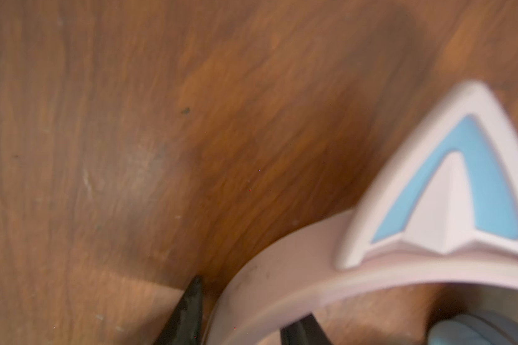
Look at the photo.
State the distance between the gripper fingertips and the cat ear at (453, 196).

approx 8.1 centimeters

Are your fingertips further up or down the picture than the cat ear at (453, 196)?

down

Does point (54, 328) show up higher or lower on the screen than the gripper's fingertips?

lower

